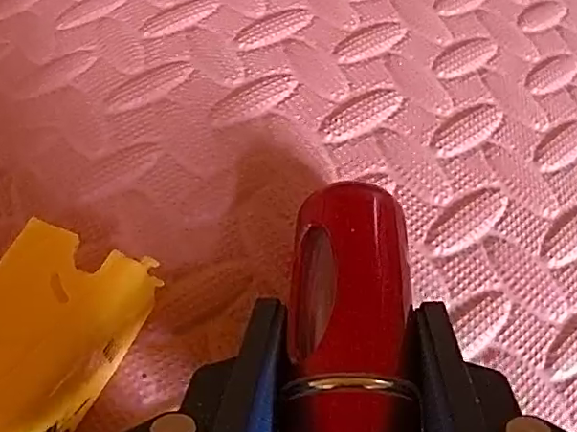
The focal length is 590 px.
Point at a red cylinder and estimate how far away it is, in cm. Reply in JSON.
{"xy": [348, 411], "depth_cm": 9.5}
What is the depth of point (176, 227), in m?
0.141
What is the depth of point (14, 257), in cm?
10.5
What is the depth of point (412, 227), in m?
0.149
